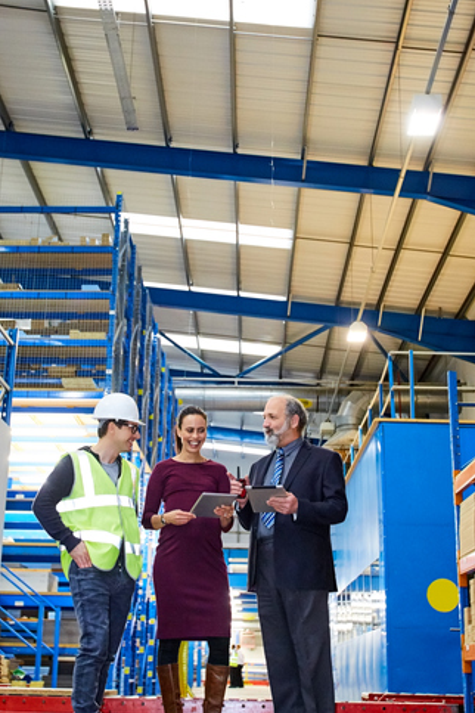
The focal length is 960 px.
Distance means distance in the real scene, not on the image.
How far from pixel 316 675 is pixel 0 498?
15.2 ft

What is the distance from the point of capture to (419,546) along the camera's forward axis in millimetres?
13051

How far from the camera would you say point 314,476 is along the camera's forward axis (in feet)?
16.7

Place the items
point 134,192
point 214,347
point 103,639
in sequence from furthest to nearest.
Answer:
point 214,347, point 134,192, point 103,639

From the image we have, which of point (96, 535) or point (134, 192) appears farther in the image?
point (134, 192)

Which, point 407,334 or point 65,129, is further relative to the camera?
point 407,334

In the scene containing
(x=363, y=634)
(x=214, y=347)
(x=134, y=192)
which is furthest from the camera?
(x=214, y=347)

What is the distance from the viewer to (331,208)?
17.4 m

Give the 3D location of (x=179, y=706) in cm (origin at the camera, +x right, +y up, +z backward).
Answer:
(-29, -174, -487)

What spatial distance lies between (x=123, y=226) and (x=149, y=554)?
573 cm

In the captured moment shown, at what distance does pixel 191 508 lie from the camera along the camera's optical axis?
5.06 metres

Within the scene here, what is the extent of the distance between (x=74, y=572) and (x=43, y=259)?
8.53m

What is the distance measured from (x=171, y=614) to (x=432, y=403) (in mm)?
17279

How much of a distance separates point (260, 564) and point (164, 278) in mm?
17519

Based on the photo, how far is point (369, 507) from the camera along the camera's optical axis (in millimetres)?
14880

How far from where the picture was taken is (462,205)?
599 inches

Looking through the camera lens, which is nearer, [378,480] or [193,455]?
[193,455]

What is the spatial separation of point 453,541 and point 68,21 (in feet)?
29.6

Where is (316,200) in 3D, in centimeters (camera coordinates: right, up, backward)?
(142, 281, -1718)

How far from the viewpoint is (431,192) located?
1524 cm

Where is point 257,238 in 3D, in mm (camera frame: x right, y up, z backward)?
(399, 2367, -19194)

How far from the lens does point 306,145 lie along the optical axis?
15559 mm

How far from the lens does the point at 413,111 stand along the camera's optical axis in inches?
439
